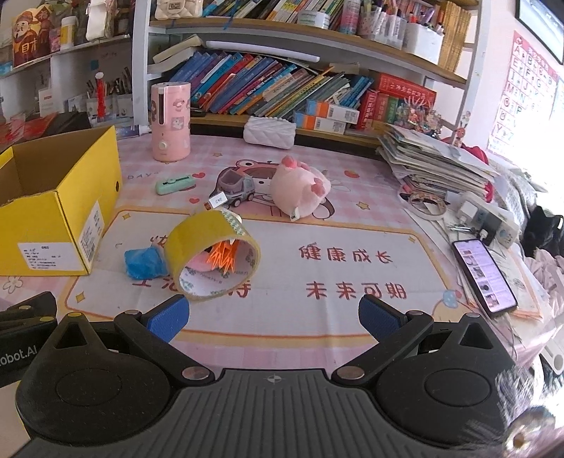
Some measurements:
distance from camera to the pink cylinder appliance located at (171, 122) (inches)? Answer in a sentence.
The depth of the pink cylinder appliance located at (171, 122) is 18.0 inches.
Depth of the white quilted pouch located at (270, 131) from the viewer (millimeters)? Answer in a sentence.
The white quilted pouch located at (270, 131) has a depth from the camera of 593 millimeters.
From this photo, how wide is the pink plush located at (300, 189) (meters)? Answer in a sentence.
The breadth of the pink plush located at (300, 189) is about 0.084 meters.
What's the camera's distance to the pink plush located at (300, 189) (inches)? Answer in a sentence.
The camera sees the pink plush located at (300, 189) at a depth of 14.2 inches.
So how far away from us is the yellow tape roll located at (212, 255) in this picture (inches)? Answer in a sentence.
From the viewpoint of this photo, the yellow tape roll located at (212, 255) is 10.0 inches away.
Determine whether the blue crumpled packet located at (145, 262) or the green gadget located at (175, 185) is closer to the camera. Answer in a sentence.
Measured from the camera, the closer of the blue crumpled packet located at (145, 262) and the green gadget located at (175, 185) is the blue crumpled packet.
